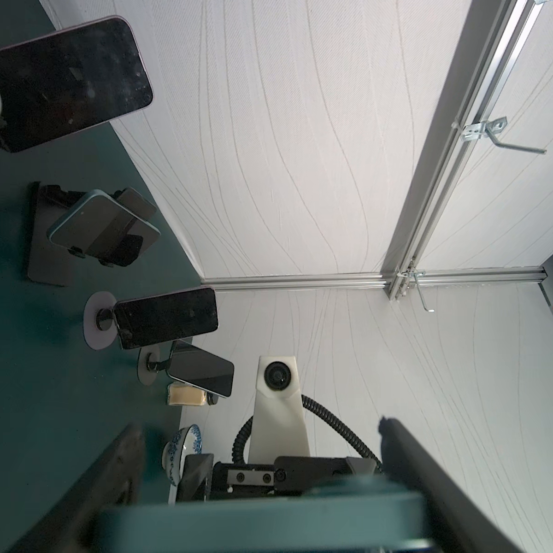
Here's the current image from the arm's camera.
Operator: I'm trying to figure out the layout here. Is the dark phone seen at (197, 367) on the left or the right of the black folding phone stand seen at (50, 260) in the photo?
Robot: Right.
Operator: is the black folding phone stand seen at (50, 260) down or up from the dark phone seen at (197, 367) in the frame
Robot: Up.
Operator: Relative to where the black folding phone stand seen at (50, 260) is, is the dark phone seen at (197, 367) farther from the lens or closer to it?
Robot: Farther.
